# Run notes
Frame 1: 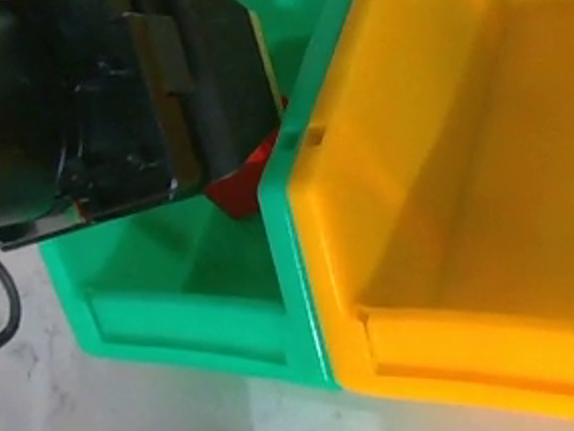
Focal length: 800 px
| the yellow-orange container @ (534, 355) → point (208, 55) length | 11.8 cm |
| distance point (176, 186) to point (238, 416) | 12.4 cm |
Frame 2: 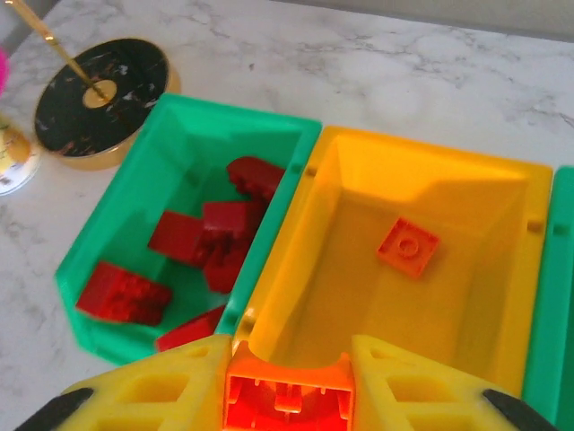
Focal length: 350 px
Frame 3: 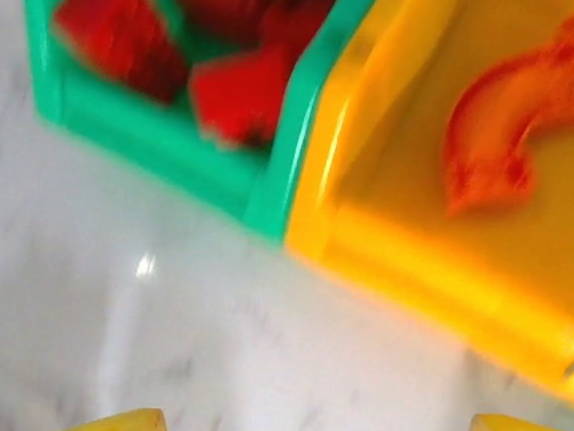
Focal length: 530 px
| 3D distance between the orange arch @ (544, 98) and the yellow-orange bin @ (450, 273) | 9.3 cm |
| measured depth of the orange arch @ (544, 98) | 20.8 cm |
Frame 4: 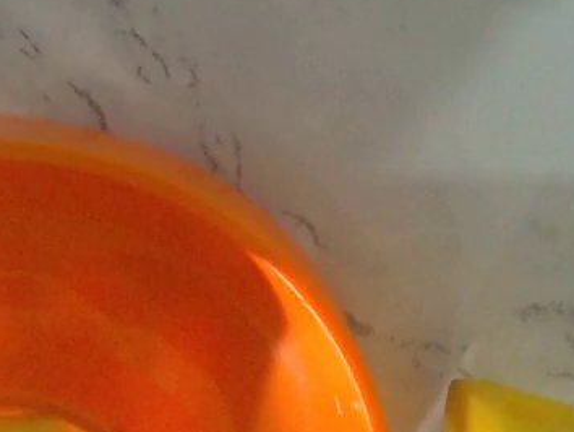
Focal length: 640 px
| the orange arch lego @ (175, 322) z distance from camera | 8.5 cm |
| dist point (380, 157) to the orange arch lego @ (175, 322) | 3.6 cm |
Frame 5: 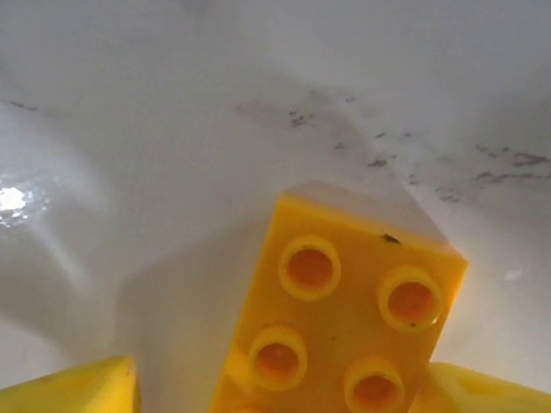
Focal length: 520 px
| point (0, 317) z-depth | 9.7 cm |
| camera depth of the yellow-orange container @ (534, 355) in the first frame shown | 19.6 cm |
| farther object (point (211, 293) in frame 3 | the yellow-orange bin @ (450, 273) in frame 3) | Point (211, 293) in frame 3 |
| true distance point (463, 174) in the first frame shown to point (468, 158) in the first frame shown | 0.7 cm |
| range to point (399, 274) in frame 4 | 9.4 cm |
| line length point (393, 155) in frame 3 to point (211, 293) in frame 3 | 9.8 cm |
